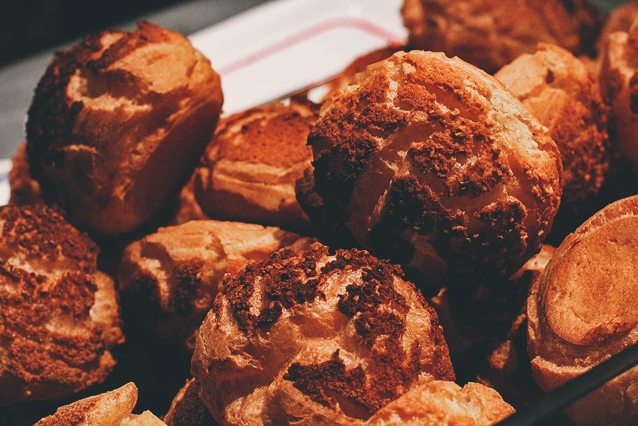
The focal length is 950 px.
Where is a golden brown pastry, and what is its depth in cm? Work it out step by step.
Location: (436, 167)
Edge pixels: (323, 104), (547, 230)
Apparent span = sqrt((547 - 323)^2 + (230 - 104)^2) = 257 px
Physical span: about 7.0 cm
Distance from the camera = focal length * physical span / apparent span = 950 * 7.0 / 257 = 25.9 cm
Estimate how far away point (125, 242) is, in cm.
31.9
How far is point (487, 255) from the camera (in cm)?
26.1
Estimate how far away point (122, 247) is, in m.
0.318
